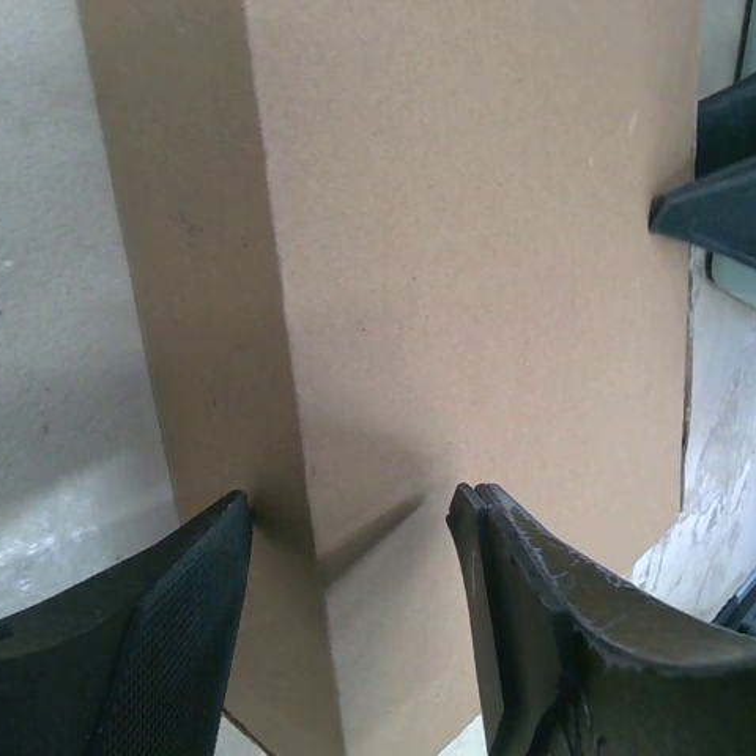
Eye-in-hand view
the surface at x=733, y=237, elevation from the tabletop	8 cm
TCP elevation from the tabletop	6 cm
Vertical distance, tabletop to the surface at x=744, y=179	9 cm
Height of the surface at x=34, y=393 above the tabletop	0 cm
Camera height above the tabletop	16 cm
